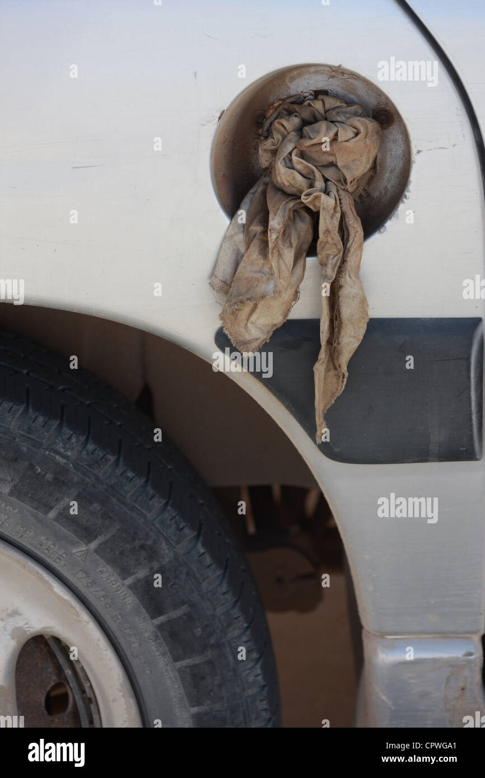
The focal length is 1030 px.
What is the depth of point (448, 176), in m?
0.883
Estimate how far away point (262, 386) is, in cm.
92.6
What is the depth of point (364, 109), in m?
0.894
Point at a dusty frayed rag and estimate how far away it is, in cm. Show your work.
Position in the image: (285, 230)
Edges: (311, 93), (317, 440)
Size in the image = √((317 - 311)² + (440 - 93)²) = 347 px
Actual size ≈ 30.0 cm
Distance from the camera = focal length × actual size / size in the image = 1030 × 30.0 / 347 = 89.0 cm
